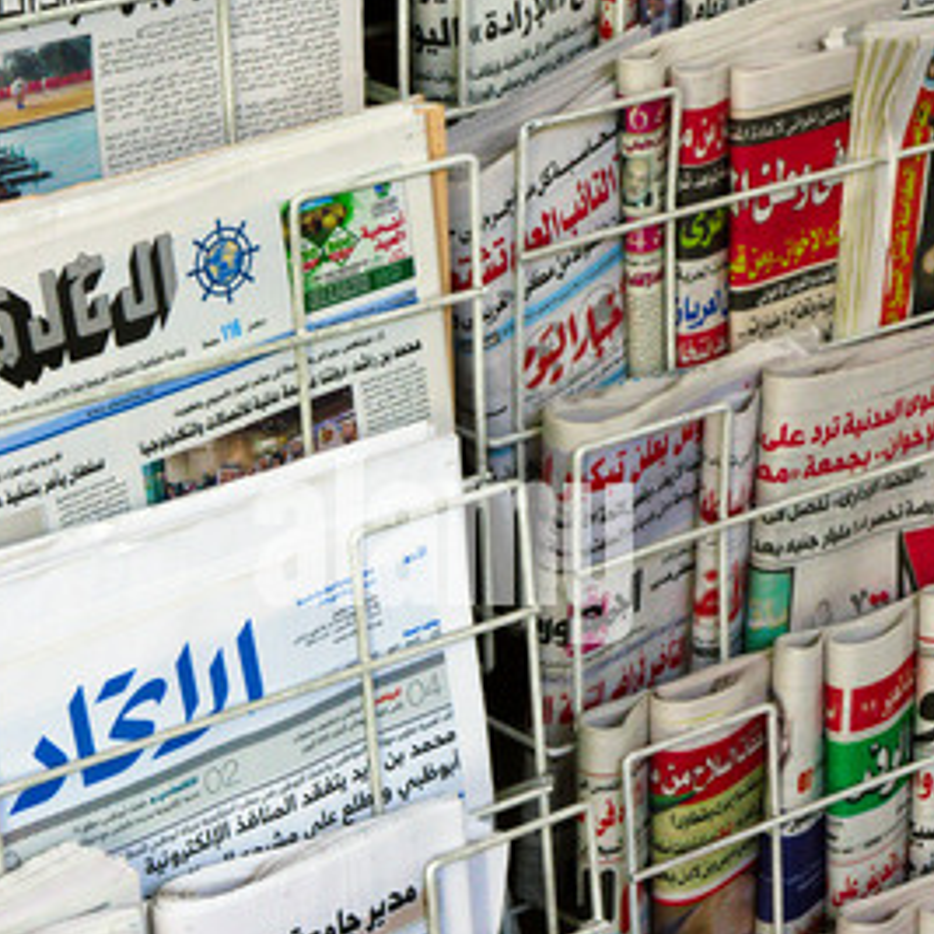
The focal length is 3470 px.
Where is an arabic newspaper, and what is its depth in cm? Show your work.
Pixel: (540, 253)
Endpoints: (512, 473), (564, 68)
Size in pixels = sqrt((564 - 512)**2 + (473 - 68)**2) = 408 px
Actual size ~ 26.5 cm
Depth = focal length * actual size / size in pixels = 3470 * 26.5 / 408 = 225.4 cm
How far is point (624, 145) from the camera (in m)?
2.266
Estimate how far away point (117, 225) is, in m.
2.052
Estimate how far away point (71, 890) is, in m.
2.080
